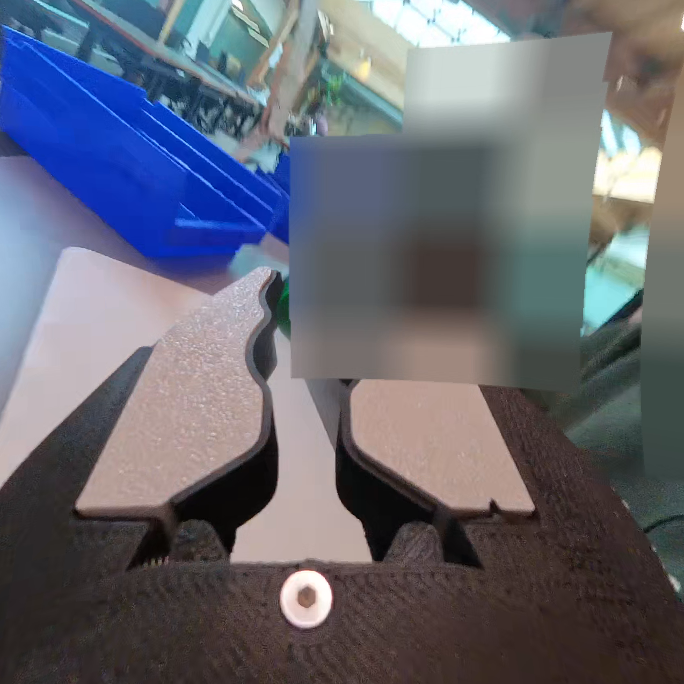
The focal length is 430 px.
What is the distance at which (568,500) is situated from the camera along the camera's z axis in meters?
0.071

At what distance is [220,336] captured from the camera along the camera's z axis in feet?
0.315

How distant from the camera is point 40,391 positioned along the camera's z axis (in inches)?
9.19

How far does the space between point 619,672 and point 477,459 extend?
2.9 centimetres

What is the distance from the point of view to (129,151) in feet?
1.279

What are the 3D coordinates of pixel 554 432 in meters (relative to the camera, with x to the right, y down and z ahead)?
(0.036, 0.015, 0.081)

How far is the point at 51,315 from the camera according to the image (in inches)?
11.06

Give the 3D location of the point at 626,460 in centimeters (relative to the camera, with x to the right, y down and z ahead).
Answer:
(18.5, 7.5, 31.3)

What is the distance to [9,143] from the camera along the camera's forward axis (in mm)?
435

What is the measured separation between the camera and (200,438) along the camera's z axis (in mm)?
74

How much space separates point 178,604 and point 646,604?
57mm

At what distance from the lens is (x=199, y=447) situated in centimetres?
7.2

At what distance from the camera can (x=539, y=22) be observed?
4296 millimetres

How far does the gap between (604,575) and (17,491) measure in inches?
3.26

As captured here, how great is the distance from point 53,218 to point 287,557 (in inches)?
13.99

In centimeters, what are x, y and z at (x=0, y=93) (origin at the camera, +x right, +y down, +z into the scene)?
(-38.4, -28.0, 42.7)
